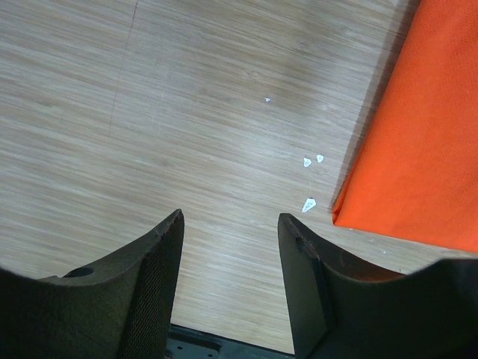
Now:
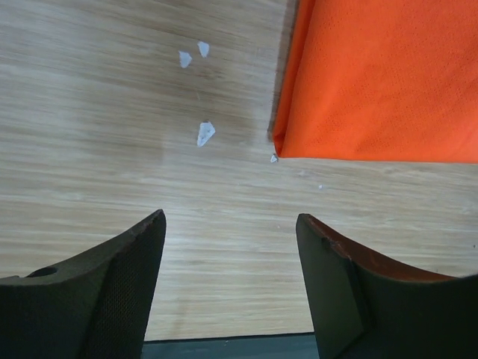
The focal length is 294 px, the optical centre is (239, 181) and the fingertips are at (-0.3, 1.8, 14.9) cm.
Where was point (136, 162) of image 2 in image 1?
[260, 214]
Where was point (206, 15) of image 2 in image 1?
[325, 141]
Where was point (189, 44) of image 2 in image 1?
[311, 155]
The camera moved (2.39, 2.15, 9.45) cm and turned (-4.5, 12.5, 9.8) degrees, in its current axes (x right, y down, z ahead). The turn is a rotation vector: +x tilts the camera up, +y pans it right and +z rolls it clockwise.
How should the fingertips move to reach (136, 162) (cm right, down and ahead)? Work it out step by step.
Same point in image 1: (260, 214)
Lens distortion: small
Corrected for the turn = (260, 214) rotated by (4.5, -12.5, -9.8) degrees = (199, 192)
Shift in x = 199 - 136 = 63 px
Pixels from centre = 199 - 239 = -40 px
Depth = (focal length · move right - pixels from centre · move ahead) / shift = (294 · 2.39 - (-40) · 9.45) / 63 = (702.66 - (-378)) / 63 = 1080.66 / 63 = 17.2 cm
Right of the camera = (x - centre x) · depth / focal length = (136 - 239) · 17.2 / 294 = -6.0 cm
Down from the camera = (y - centre y) · depth / focal length = (162 - 181) · 17.2 / 294 = -1.1 cm
Offset = (right, down, depth) - fingertips = (-6.0, -1.1, 17.2) - (-0.3, 1.8, 14.9) = (-5.7, -2.9, 2.3) cm
Would the fingertips close on that exact spot? no
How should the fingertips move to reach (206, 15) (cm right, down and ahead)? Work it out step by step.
Same point in image 1: (325, 141)
Lens distortion: small
Corrected for the turn = (325, 141) rotated by (4.5, -12.5, -9.8) degrees = (250, 111)
Shift in y = 111 - 15 = 96 px
Pixels from centre = 111 - 181 = -70 px
Depth = (focal length · move down - pixels from centre · move ahead) / shift = (294 · 2.15 - (-70) · 9.45) / 96 = (632.1 - (-661.5)) / 96 = 1293.6 / 96 = 13.5 cm
Right of the camera = (x - centre x) · depth / focal length = (206 - 239) · 13.5 / 294 = -1.5 cm
Down from the camera = (y - centre y) · depth / focal length = (15 - 181) · 13.5 / 294 = -7.6 cm
Offset = (right, down, depth) - fingertips = (-1.5, -7.6, 13.5) - (-0.3, 1.8, 14.9) = (-1.2, -9.4, -1.4) cm
Would the fingertips close on that exact spot? no
